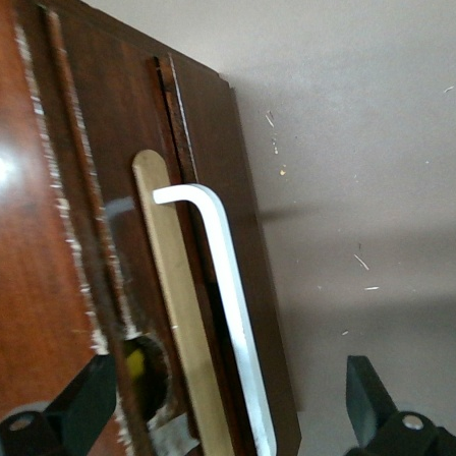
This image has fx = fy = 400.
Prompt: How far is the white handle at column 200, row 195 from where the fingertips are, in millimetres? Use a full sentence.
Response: The separation between the fingertips and the white handle at column 200, row 195 measures 76 millimetres.

